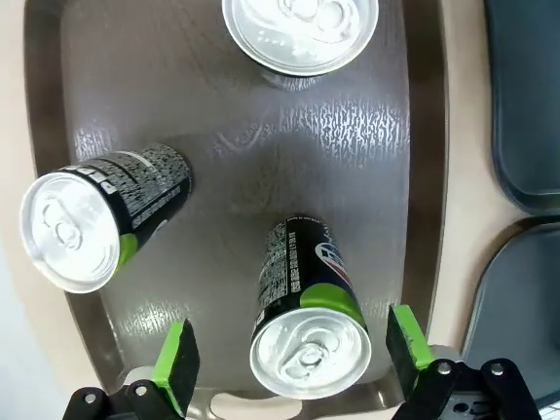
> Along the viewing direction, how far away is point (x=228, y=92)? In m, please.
0.221 m
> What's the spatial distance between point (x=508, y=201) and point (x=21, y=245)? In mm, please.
421 mm
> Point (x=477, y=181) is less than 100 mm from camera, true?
no
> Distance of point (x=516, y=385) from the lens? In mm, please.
75 mm
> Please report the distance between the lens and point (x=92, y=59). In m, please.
0.212 m
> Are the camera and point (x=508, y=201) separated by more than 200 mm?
yes
